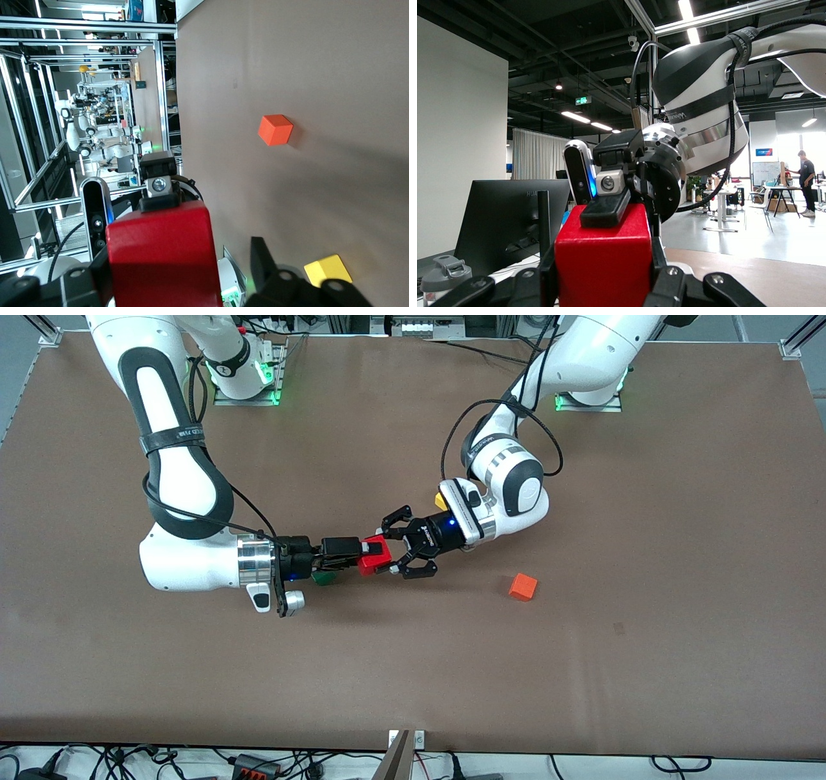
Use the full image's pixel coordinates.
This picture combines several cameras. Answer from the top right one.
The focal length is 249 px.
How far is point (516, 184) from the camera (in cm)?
86.5
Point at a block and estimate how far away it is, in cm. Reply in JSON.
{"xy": [602, 255], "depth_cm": 11.8}
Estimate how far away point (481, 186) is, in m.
0.732
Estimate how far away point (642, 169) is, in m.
0.213
